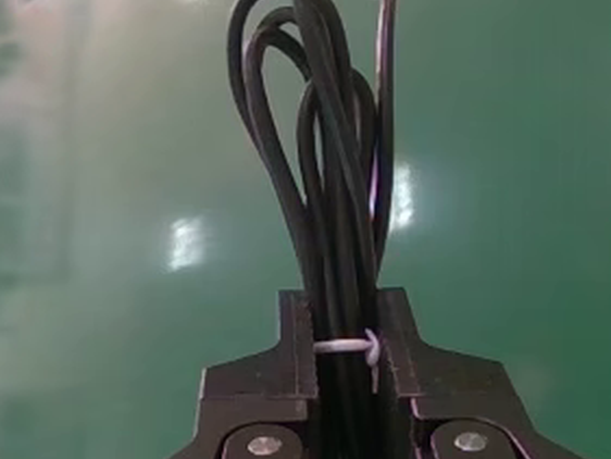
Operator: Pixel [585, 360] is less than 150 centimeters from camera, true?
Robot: Yep
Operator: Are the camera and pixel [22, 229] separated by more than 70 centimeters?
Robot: Yep
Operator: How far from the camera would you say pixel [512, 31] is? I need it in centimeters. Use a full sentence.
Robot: Pixel [512, 31] is at a depth of 75.1 centimeters.
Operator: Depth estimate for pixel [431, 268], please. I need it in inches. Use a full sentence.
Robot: The z-distance from the camera to pixel [431, 268] is 31.3 inches.
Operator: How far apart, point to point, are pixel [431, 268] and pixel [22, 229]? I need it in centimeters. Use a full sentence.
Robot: distance from pixel [431, 268] to pixel [22, 229] is roughly 101.3 centimeters
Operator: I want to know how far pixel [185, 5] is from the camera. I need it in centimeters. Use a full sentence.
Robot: From where the picture was taken, pixel [185, 5] is about 119.1 centimeters away.
